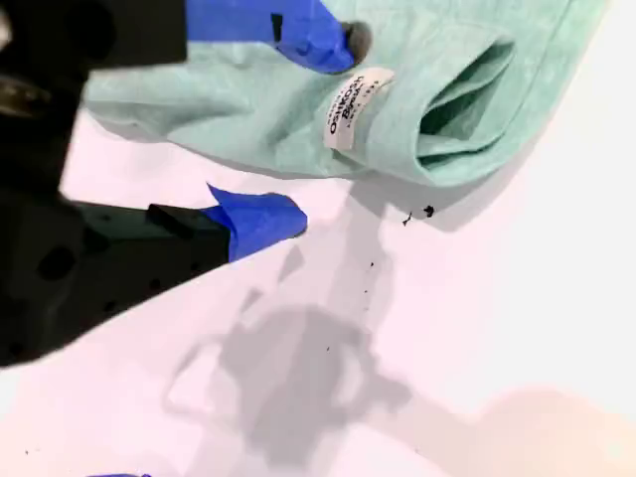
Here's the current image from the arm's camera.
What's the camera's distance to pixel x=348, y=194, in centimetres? 10.6
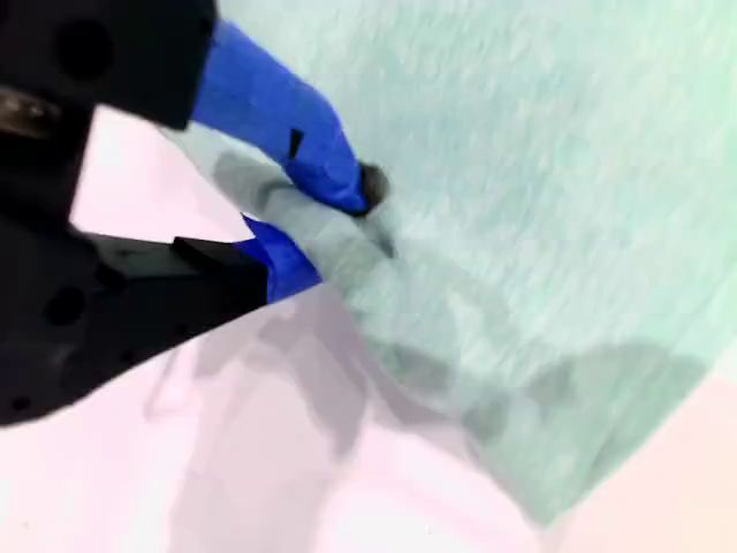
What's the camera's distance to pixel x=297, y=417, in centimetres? 9.5
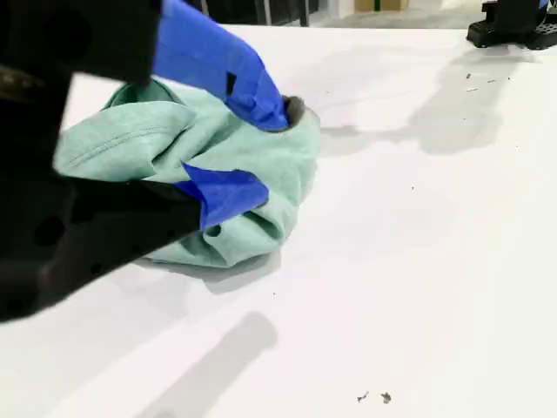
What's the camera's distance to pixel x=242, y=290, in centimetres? 10.3
